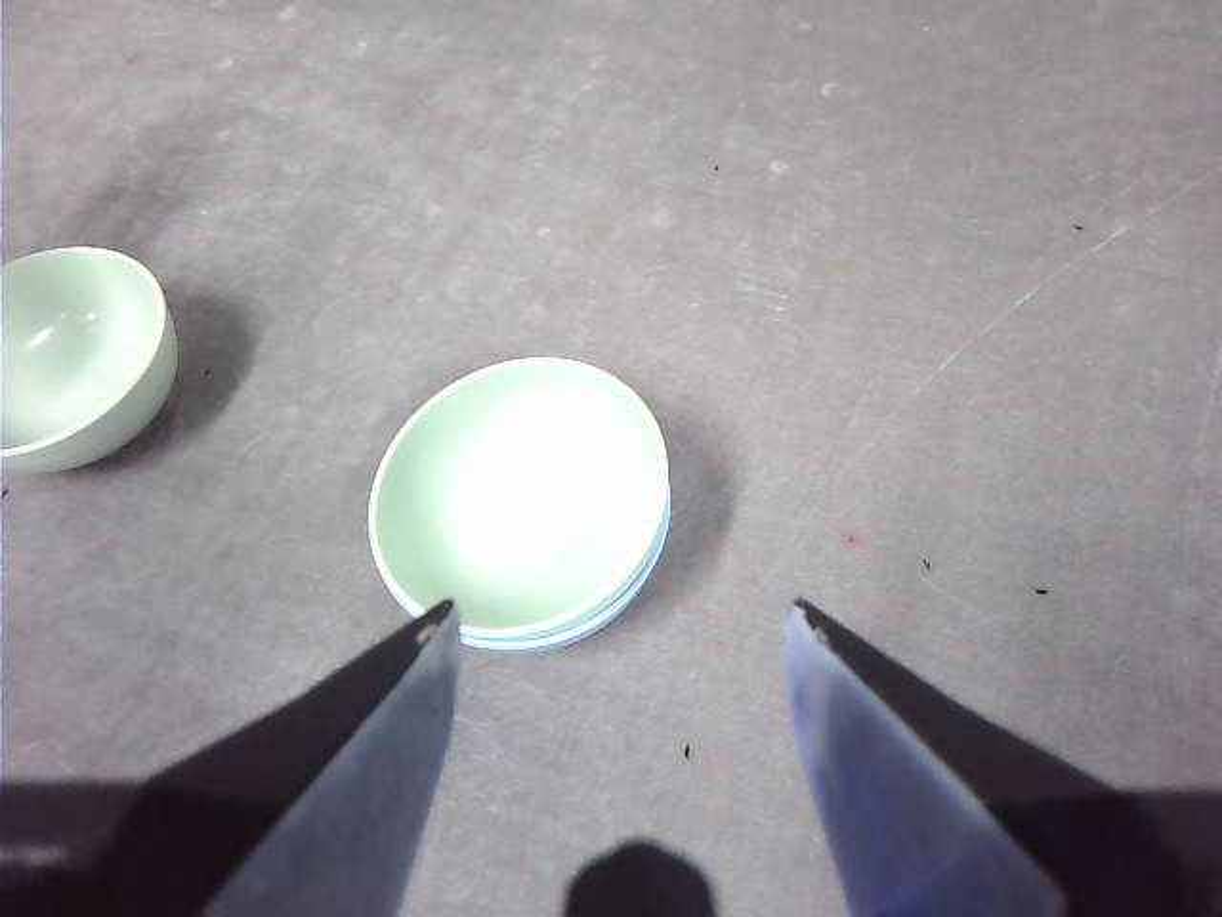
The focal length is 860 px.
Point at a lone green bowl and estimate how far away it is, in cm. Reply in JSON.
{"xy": [75, 354], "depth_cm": 49.4}
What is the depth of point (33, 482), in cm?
47.0
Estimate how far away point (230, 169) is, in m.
0.58
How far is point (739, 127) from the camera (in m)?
0.58
